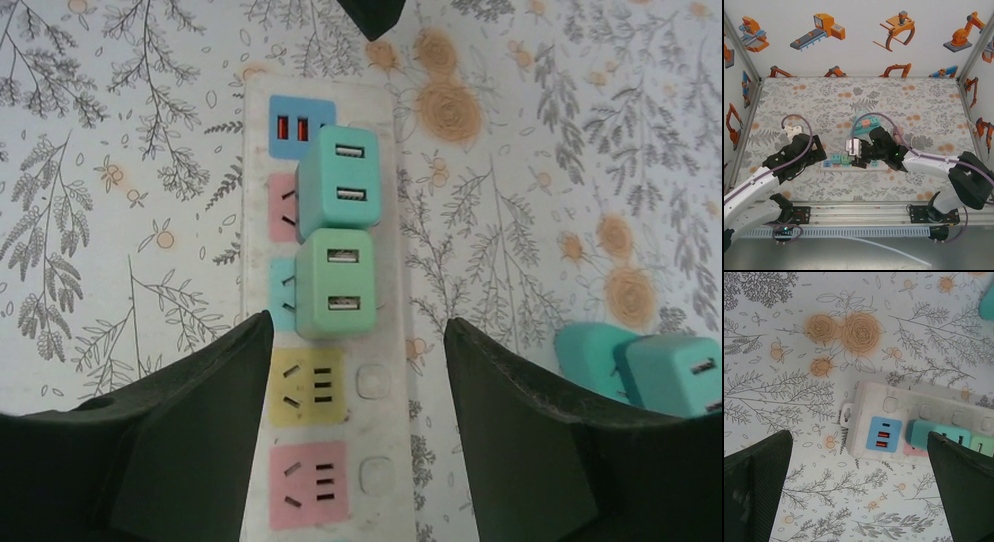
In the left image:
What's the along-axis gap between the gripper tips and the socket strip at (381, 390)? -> 0.9 centimeters
